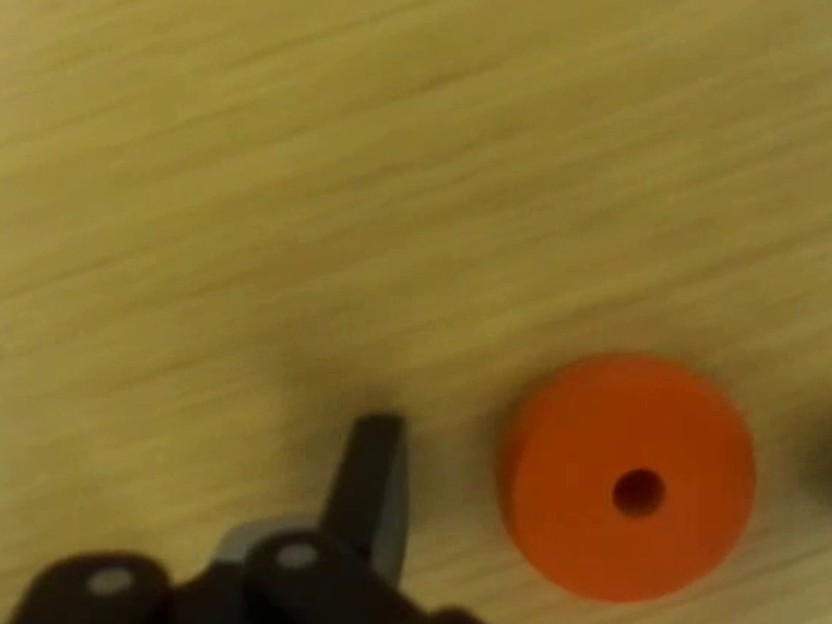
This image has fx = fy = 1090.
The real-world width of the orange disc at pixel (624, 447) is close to 1.4 inches.
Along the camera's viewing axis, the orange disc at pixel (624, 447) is 6.1 inches out.
